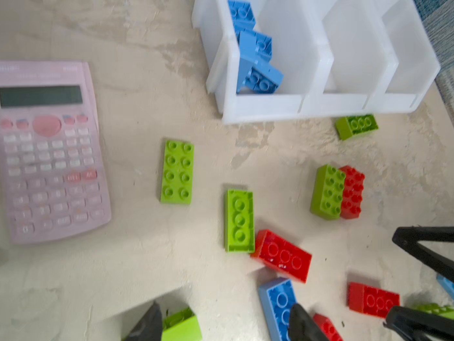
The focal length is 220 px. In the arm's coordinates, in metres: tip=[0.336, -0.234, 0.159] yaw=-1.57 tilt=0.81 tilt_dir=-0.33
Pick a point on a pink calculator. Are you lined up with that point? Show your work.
Pink calculator: at (43, 152)
Where the gripper would land if lowered straight down: (178, 283)
Offset right in the picture ≈ -0.125 m
Offset up in the picture ≈ 0.105 m
Picture right, in the arm's axes = (cos(yaw), sin(yaw)) = (cos(-1.57), sin(-1.57)) = (0.001, -1.000)
Picture up, in the arm's axes = (-sin(yaw), cos(yaw)) = (1.000, 0.001)
Move = offset right × picture right + offset up × picture up = -0.125 × (0.001, -1.000) + 0.105 × (1.000, 0.001) = (0.105, 0.125) m
Goal = tip + move = (0.336, -0.234) + (0.105, 0.125) = (0.441, -0.109) m
Distance to move = √(0.105² + 0.125²) = 0.163 m
Lined up (within 0.02 m)? 0.163 ≥ 0.02, so no
